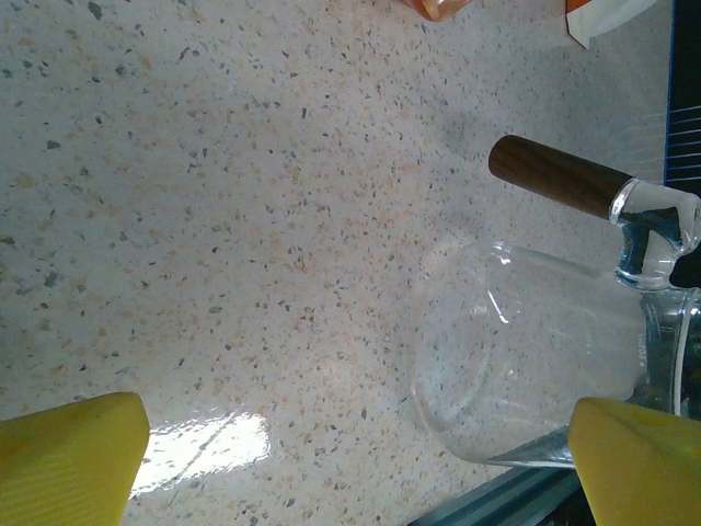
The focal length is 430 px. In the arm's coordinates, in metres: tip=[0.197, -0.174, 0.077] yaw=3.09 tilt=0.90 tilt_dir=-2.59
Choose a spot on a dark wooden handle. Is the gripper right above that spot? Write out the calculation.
Dark wooden handle: at (585, 185)
Where the gripper would land: (208, 363)
Offset right in the picture ≈ 0.131 m
Offset up in the picture ≈ 0.067 m
Picture right, in the arm's axes = (cos(yaw), sin(yaw)) = (cos(3.09), sin(3.09)) = (-0.999, 0.052)
Picture up, in the arm's axes = (-sin(yaw), cos(yaw)) = (-0.052, -0.999)
Move = offset right * picture right + offset up * picture up = 0.131 * (-0.999, 0.052) + 0.067 * (-0.052, -0.999) = (-0.134, -0.060) m
New position = tip + move = (0.197, -0.174) + (-0.134, -0.060) = (0.063, -0.234) m
Distance to move = sqrt((-0.134)^2 + (-0.060)^2) = 0.147 m
Lined up (within 0.02 m)? 0.147 >= 0.02, so no
